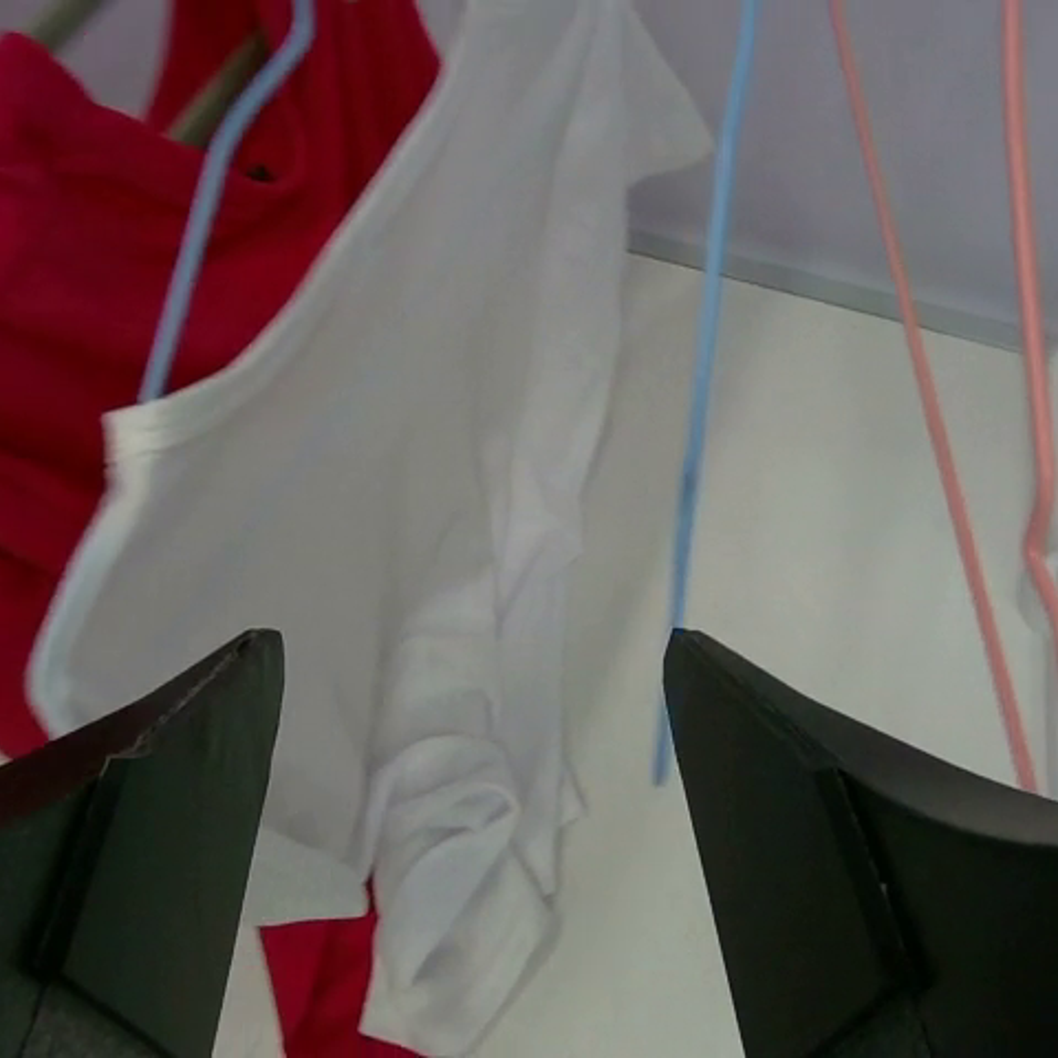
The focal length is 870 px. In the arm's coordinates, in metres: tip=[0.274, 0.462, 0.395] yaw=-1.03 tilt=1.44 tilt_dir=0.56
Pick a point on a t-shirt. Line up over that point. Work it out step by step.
T-shirt: pixel (366, 486)
Going straight down, the gripper lands at: (611, 944)
Gap right in the picture ≈ -0.080 m
Gap up in the picture ≈ 0.162 m
Picture right, in the arm's axes = (cos(yaw), sin(yaw)) = (cos(-1.03), sin(-1.03)) = (0.515, -0.857)
Picture up, in the arm's axes = (-sin(yaw), cos(yaw)) = (0.857, 0.515)
Move = gap right * picture right + gap up * picture up = -0.080 * (0.515, -0.857) + 0.162 * (0.857, 0.515) = (0.098, 0.152) m
Target = tip + move = (0.274, 0.462) + (0.098, 0.152) = (0.372, 0.614) m
Distance to move = sqrt(0.098^2 + 0.152^2) = 0.181 m
Lined up to begin with (within 0.02 m)? 0.181 >= 0.02, so no
